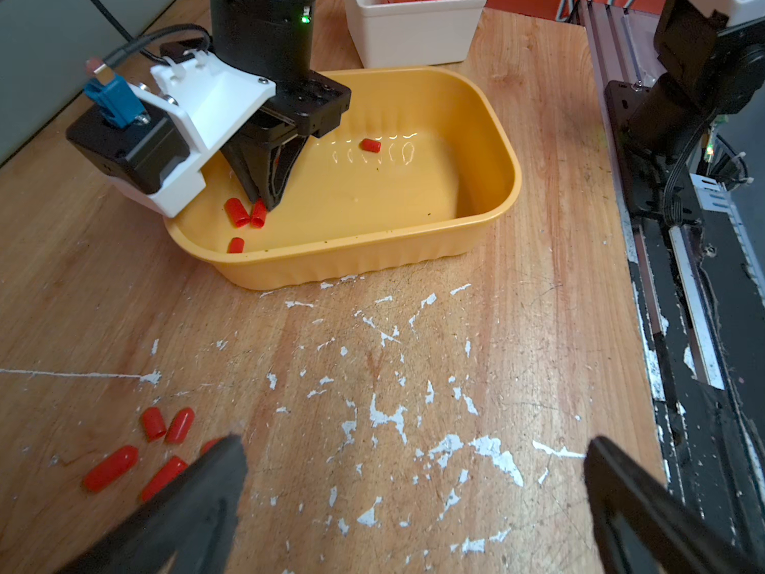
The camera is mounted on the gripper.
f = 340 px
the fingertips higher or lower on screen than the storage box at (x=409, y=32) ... Lower.
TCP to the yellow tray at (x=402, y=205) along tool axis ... 24 cm.
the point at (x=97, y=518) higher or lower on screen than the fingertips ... Lower.
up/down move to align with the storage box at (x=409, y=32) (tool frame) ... Up 12 cm.
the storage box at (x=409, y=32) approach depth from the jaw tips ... 38 cm.
